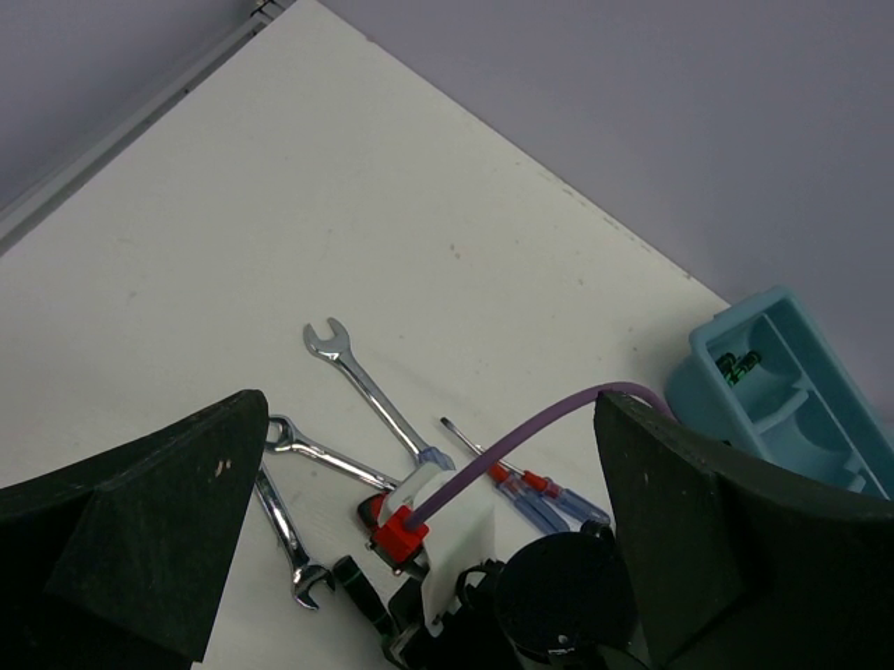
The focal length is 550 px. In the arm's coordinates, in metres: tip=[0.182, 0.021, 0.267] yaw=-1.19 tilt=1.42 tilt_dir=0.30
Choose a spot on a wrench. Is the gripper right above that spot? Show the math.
Wrench: pixel (309, 572)
Where the gripper would land: (247, 547)
Offset right in the image ≈ 0.043 m
Offset up in the image ≈ -0.014 m
Image right, in the arm's axes = (cos(yaw), sin(yaw)) = (cos(-1.19), sin(-1.19)) = (0.372, -0.928)
Image up, in the arm's axes = (-sin(yaw), cos(yaw)) = (0.928, 0.372)
Move = offset right * image right + offset up * image up = 0.043 * (0.372, -0.928) + (-0.014) * (0.928, 0.372) = (0.003, -0.045) m
Goal = tip + move = (0.182, 0.021) + (0.003, -0.045) = (0.185, -0.024) m
Length of the move = sqrt(0.003^2 + (-0.045)^2) = 0.045 m
Lined up (within 0.02 m)? 0.045 >= 0.02, so no
